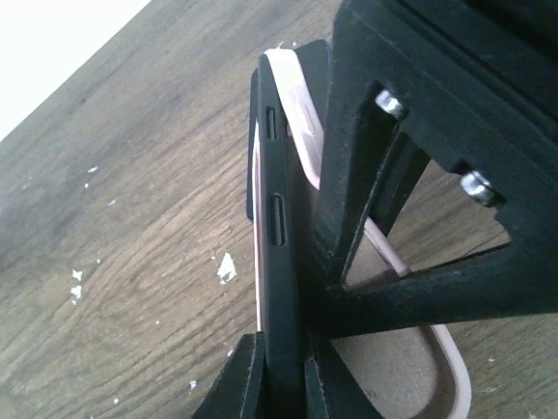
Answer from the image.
the black phone at (x=280, y=224) / the pink case at (x=447, y=378) distance = 53 mm.
the pink case at (x=447, y=378) camera range = 84 mm.
range offset point (x=68, y=224) behind the black phone at (x=280, y=224) = 292 mm.
proximity winner point (x=297, y=165) vs point (x=281, y=408) = Point (x=281, y=408).
